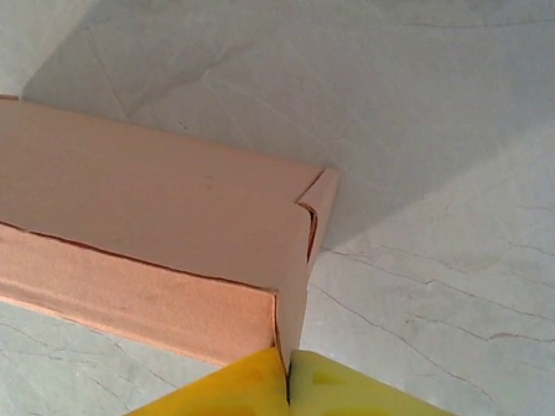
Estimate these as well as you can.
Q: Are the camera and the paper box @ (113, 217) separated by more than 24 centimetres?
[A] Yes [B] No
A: B
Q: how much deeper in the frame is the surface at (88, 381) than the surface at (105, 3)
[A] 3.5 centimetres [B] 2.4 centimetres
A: A
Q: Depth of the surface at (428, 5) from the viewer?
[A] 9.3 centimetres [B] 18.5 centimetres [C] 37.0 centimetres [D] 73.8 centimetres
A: B
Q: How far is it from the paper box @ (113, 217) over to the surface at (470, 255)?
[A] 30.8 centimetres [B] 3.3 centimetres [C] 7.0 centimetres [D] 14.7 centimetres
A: D
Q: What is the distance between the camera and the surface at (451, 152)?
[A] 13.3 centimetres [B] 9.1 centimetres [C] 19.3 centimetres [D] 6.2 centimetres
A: C
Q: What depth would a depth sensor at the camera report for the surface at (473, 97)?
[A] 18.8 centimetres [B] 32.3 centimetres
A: A
